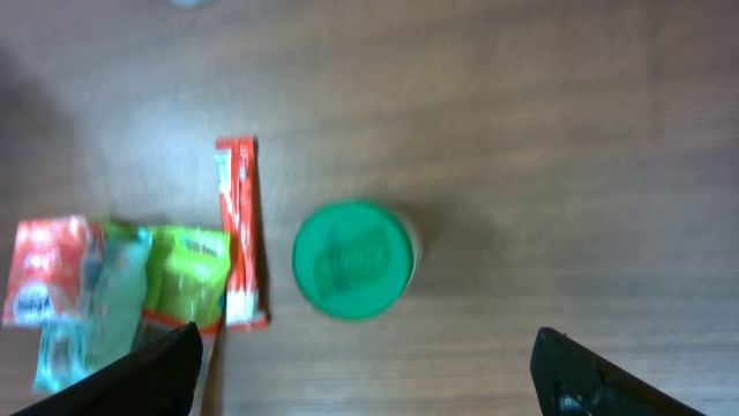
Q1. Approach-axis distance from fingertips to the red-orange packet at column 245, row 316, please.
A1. 15.9 centimeters

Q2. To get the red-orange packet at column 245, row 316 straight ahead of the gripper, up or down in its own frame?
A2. Down

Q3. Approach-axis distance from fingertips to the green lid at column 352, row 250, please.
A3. 9.8 centimeters

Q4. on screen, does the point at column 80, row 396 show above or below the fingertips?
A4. Below

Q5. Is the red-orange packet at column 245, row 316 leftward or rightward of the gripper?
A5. Left

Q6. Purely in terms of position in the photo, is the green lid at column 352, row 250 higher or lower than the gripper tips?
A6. Higher

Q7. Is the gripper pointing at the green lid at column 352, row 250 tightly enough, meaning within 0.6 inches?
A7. No

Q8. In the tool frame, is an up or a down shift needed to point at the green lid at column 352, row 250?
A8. Down

